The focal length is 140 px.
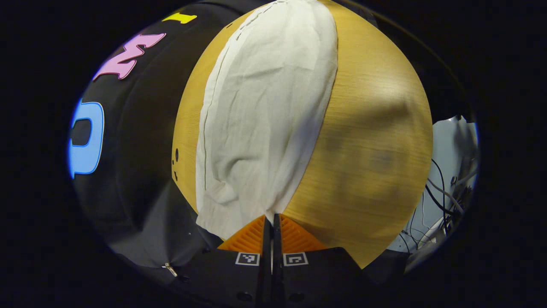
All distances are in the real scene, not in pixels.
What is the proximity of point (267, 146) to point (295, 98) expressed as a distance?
0.061m

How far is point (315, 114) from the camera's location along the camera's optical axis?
108mm

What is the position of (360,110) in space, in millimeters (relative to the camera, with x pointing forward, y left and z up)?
(86, -68, 40)

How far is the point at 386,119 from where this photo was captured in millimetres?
73

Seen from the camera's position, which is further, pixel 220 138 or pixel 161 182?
pixel 161 182

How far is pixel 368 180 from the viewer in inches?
3.33

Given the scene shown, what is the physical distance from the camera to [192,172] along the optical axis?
302 mm

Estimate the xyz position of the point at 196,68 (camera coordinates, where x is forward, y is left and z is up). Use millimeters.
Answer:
(411, 337, 438)

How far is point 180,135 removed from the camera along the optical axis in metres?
0.405

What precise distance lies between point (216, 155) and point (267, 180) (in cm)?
9.4

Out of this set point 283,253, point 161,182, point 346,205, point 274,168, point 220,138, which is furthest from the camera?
point 161,182

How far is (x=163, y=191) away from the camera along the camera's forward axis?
0.501 m

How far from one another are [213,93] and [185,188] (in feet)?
1.102

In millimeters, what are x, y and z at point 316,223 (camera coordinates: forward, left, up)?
(111, -40, -72)

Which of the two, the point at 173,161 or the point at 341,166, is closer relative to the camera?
the point at 341,166

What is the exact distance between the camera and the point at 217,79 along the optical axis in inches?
8.80

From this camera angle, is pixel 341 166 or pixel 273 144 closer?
pixel 341 166

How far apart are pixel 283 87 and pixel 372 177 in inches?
4.88

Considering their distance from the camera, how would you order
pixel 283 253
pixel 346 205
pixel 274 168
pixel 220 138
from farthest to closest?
1. pixel 220 138
2. pixel 274 168
3. pixel 346 205
4. pixel 283 253

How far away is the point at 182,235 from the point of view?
0.410 m

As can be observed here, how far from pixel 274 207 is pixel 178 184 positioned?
474mm

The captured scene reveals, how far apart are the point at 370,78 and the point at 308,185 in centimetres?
12.3

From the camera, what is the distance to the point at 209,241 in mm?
438
